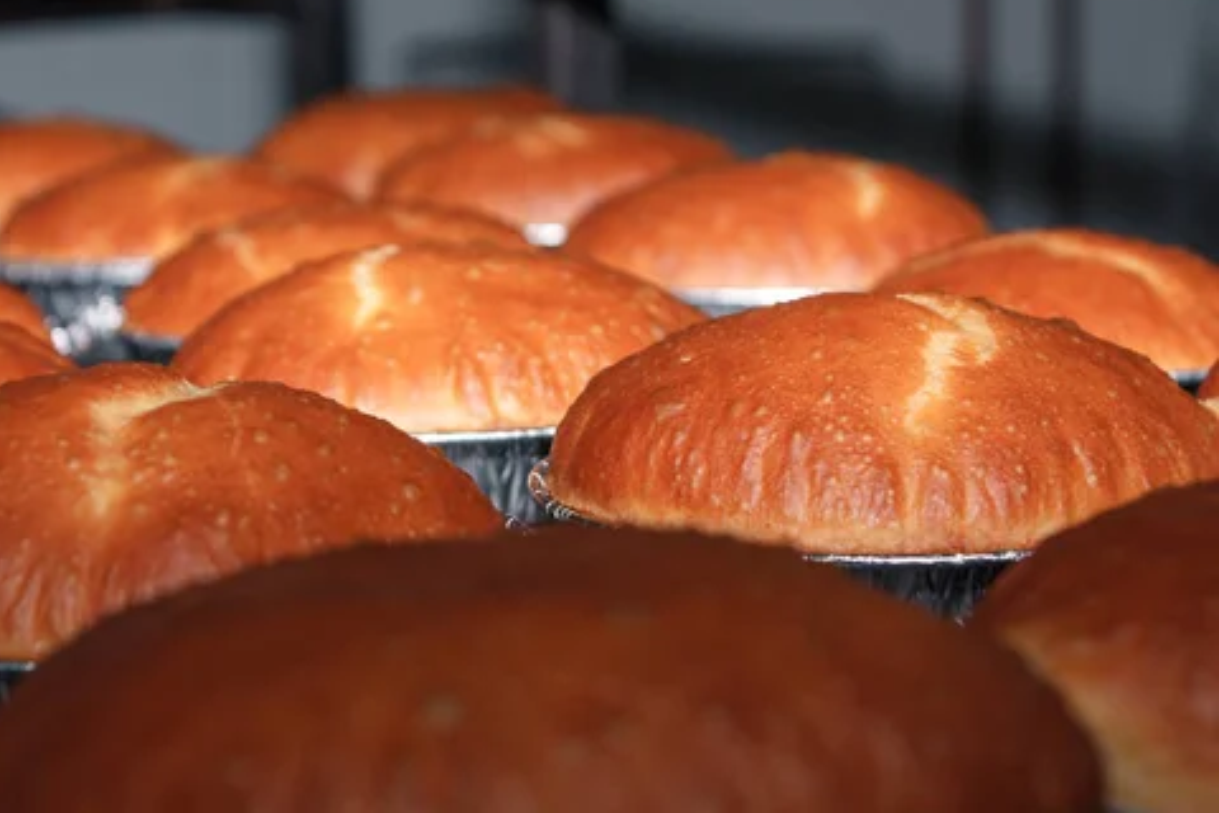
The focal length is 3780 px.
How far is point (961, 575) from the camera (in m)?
1.076
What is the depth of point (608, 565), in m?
0.861
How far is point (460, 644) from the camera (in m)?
0.821
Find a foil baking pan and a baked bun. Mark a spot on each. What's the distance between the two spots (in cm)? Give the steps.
Foil baking pan: at (877, 572), depth ≈ 107.1 cm
Baked bun: at (95, 509), depth ≈ 100.8 cm
Offset across the image ≈ 21.7 cm
Depth offset = 107.1 − 100.8 = 6.3 cm
Distance = √(offset across the image² + depth offset²) = √(21.7² + 6.3²) = 22.6 cm
